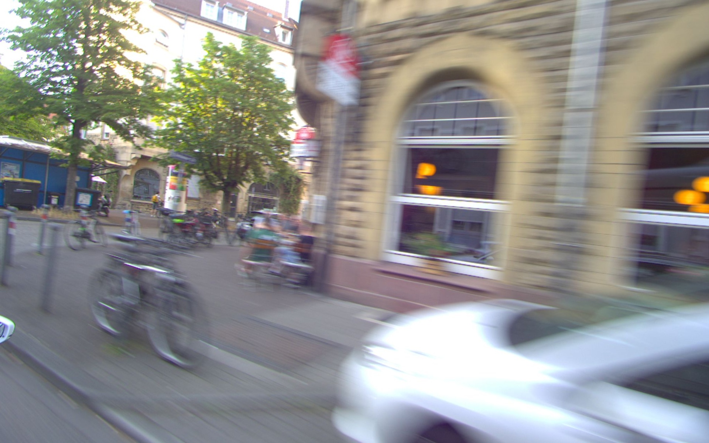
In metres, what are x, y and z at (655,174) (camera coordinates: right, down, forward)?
(5.79, -1.06, 7.04)

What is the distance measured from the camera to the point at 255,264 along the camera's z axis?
253 inches

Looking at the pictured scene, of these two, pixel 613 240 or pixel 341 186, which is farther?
pixel 341 186

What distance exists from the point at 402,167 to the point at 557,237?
270 cm

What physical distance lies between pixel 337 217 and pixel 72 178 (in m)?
15.5

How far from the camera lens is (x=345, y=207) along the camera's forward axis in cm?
631

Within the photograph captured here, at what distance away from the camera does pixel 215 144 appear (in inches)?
790

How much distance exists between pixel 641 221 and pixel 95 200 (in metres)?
21.6

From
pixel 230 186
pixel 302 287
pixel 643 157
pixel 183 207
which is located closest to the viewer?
pixel 643 157

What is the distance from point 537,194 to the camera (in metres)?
4.84

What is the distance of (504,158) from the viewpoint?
226 inches

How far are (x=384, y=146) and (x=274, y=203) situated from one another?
102ft

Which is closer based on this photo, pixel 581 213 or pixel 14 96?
pixel 581 213

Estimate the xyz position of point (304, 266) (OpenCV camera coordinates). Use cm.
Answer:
(-93, 61, 660)

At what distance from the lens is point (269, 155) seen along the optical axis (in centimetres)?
2149

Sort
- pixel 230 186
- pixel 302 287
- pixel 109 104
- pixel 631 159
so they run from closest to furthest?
1. pixel 631 159
2. pixel 302 287
3. pixel 109 104
4. pixel 230 186

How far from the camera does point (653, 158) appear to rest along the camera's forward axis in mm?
4849

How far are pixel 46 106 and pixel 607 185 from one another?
17903mm

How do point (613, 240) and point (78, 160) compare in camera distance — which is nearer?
point (613, 240)

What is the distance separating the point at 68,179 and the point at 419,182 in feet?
54.9

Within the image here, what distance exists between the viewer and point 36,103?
13.7 m

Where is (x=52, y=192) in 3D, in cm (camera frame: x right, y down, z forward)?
(-1461, -178, 1753)

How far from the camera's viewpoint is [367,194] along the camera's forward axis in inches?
241
